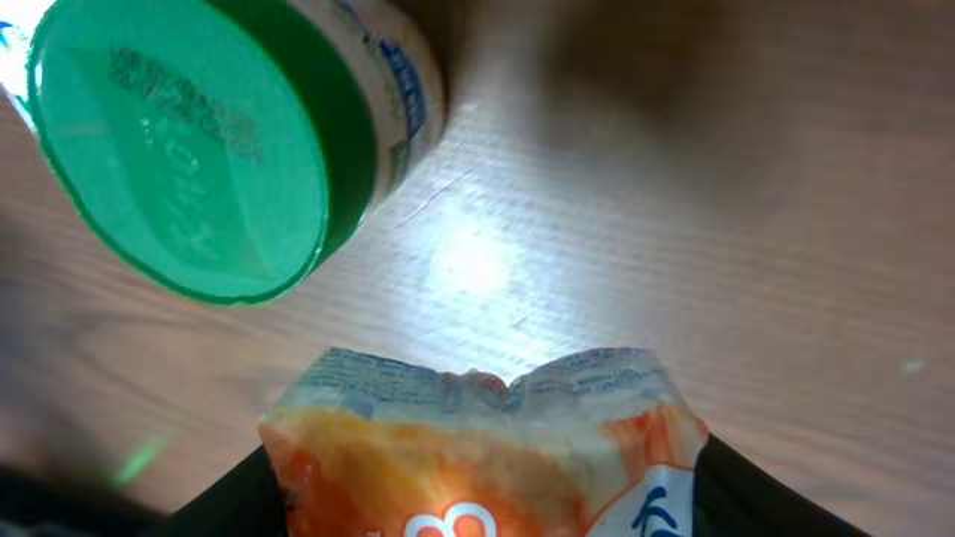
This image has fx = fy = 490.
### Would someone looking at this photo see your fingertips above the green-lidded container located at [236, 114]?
No.

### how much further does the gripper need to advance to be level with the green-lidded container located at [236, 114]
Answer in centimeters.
Approx. 2.1 centimeters.

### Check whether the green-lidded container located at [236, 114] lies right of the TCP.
No.

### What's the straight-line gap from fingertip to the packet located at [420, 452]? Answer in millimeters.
Approx. 28 millimeters.

